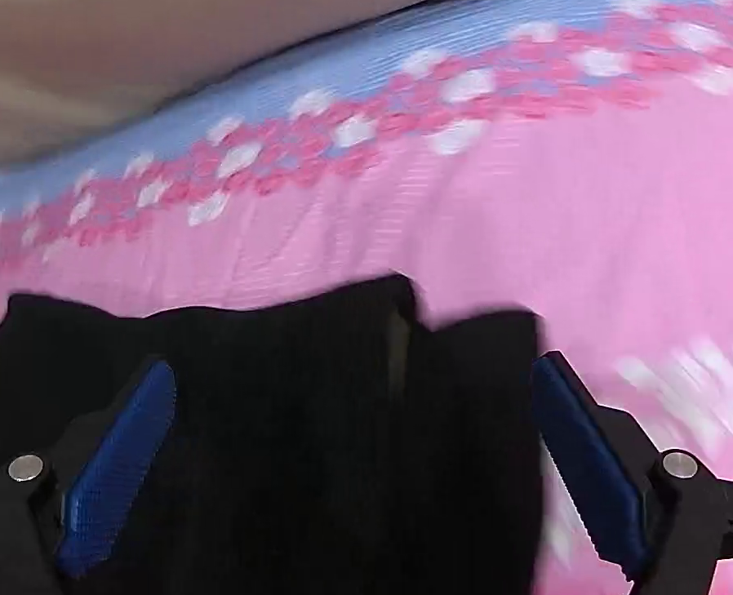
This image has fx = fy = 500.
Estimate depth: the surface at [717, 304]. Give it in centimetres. Close to 18.2cm.
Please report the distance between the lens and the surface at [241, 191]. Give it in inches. It's 14.1in away.
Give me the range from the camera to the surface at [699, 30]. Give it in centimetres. Looks like 27.7cm.
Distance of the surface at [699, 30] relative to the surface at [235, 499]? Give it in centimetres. Around 42.0cm, point to point.
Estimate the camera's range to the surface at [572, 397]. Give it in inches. Looks like 3.8in.
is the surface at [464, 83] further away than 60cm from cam no
